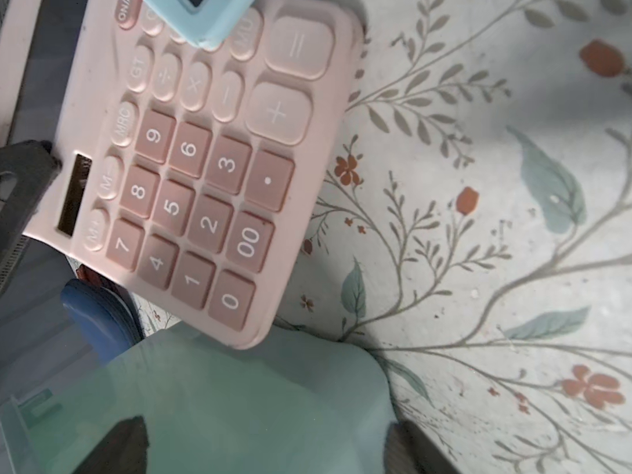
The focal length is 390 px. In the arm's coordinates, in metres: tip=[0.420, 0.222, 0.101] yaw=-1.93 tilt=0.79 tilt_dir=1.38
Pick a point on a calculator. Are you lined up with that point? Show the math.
Calculator: at (191, 134)
Spot straight below the gripper: (440, 262)
Gap right in the image ≈ -0.087 m
Gap up in the image ≈ 0.037 m
Image right, in the arm's axes = (cos(yaw), sin(yaw)) = (cos(-1.93), sin(-1.93)) = (-0.352, -0.936)
Image up, in the arm's axes = (-sin(yaw), cos(yaw)) = (0.936, -0.352)
Move = gap right × image right + gap up × image up = -0.087 × (-0.352, -0.936) + 0.037 × (0.936, -0.352) = (0.065, 0.068) m
Target = tip + move = (0.420, 0.222) + (0.065, 0.068) = (0.485, 0.290) m
Distance to move = √(0.065² + 0.068²) = 0.094 m
Lined up (within 0.02 m)? 0.094 ≥ 0.02, so no
